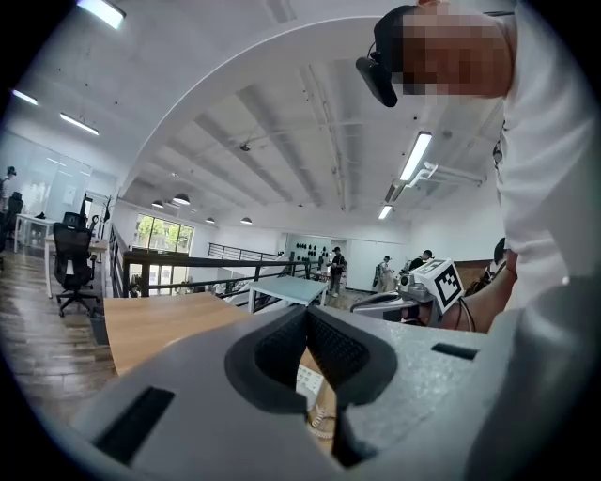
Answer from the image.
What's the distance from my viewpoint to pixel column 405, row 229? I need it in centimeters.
About 510.7 cm.
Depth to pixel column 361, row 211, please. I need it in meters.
About 5.763 m.
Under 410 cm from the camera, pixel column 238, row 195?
No.
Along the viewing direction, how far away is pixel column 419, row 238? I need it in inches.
About 166.3 in.
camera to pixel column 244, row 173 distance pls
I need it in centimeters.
About 456.1 cm.
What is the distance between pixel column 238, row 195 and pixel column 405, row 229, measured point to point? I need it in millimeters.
About 7503 mm.
